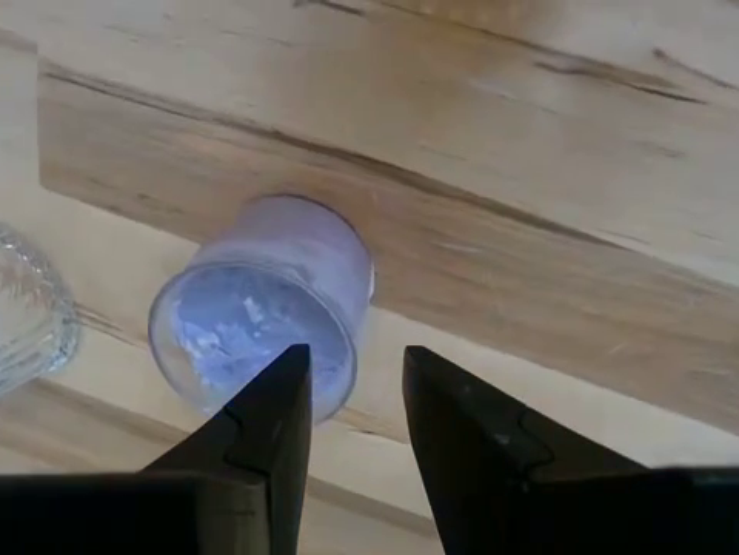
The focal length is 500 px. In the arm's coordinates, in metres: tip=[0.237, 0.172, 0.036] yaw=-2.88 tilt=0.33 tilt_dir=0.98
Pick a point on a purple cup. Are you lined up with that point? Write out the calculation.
Purple cup: at (262, 306)
Where the gripper would land: (392, 257)
Offset right in the picture ~ -0.029 m
Offset up in the picture ~ 0.000 m
Picture right, in the arm's axes = (cos(yaw), sin(yaw)) = (cos(-2.88), sin(-2.88)) = (-0.966, -0.259)
Picture up, in the arm's axes = (-sin(yaw), cos(yaw)) = (0.259, -0.966)
Move = offset right * picture right + offset up * picture up = -0.029 * (-0.966, -0.259) + 0.000 * (0.259, -0.966) = (0.028, 0.008) m
New position = tip + move = (0.237, 0.172) + (0.028, 0.008) = (0.265, 0.180) m
Distance to move = sqrt(0.028**2 + 0.008**2) = 0.029 m
Lined up (within 0.02 m)? 0.029 >= 0.02, so no
